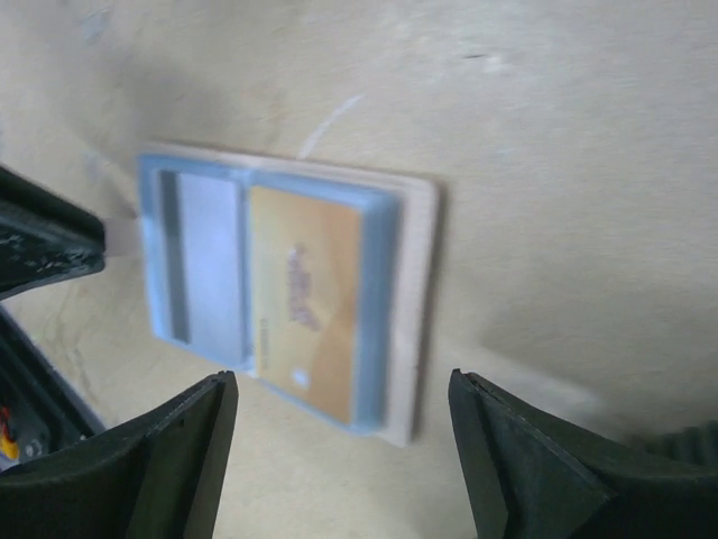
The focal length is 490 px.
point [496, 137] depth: 14.8 cm.
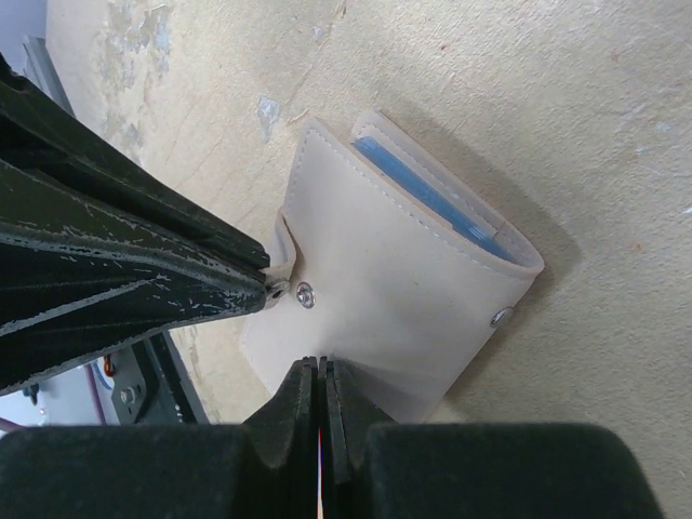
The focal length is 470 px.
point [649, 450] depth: 10.6 cm.
